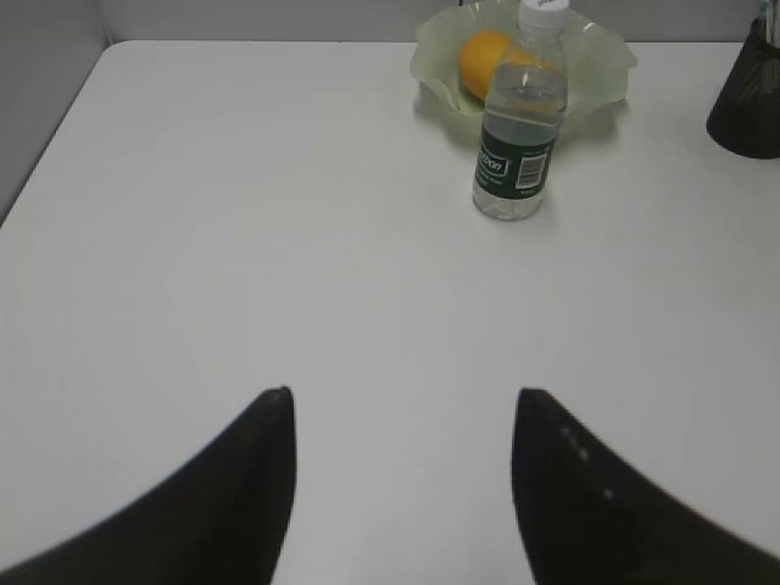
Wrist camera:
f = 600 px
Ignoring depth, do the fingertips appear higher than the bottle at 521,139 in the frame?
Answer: No.
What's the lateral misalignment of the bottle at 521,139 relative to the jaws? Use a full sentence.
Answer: I need to move sideways to line up with the bottle at 521,139, and the move is 9.0 centimeters right.
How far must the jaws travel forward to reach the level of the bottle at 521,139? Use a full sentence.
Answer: Looking down the gripper's axis, the fingertips are behind the bottle at 521,139 by 34.4 centimeters.
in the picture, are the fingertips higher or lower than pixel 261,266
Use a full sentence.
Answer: In the picture, the fingertips appear lower than pixel 261,266.
